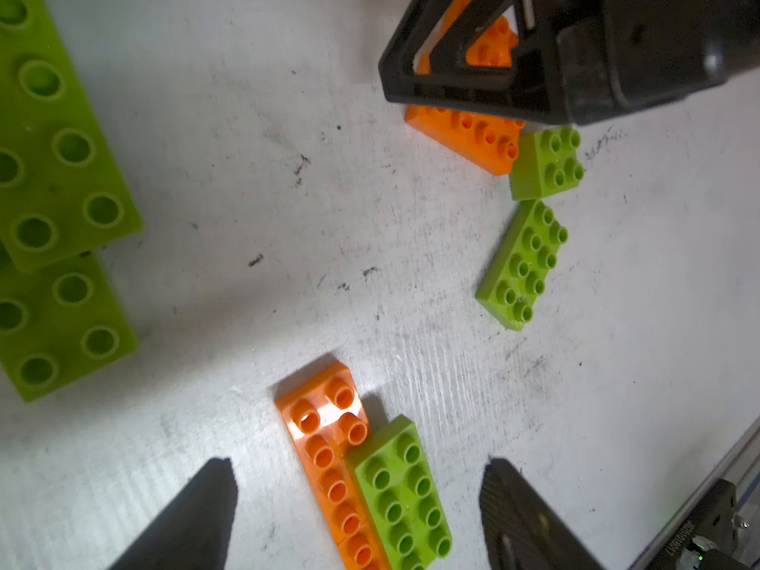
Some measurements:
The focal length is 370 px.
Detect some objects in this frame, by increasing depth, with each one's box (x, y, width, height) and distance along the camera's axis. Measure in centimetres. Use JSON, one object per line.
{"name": "green toy brick", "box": [476, 200, 92, 131], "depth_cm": 19.0}
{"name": "green toy brick", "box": [510, 126, 75, 75], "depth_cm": 19.2}

